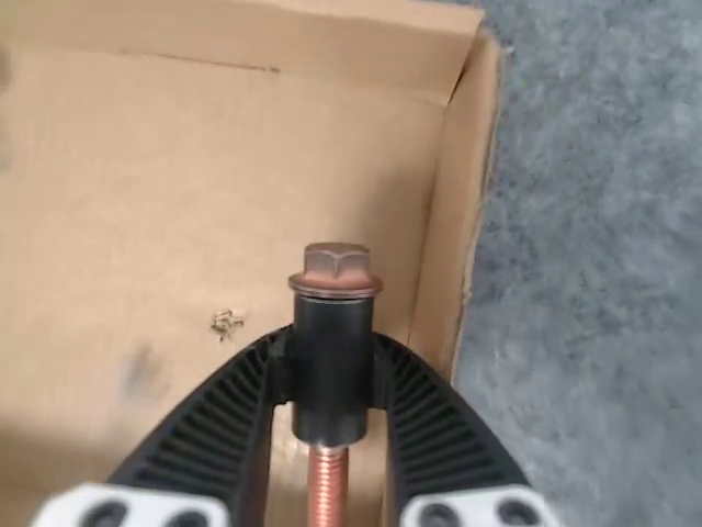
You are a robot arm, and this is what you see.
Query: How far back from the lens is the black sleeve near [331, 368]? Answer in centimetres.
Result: 11.3
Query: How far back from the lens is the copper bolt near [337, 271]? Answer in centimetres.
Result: 11.1
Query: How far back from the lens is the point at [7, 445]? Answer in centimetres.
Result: 17.0
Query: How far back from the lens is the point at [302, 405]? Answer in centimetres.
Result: 11.7
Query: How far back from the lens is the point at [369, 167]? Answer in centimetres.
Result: 16.0
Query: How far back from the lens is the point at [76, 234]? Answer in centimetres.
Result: 16.9
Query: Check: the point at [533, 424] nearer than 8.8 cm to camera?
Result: no
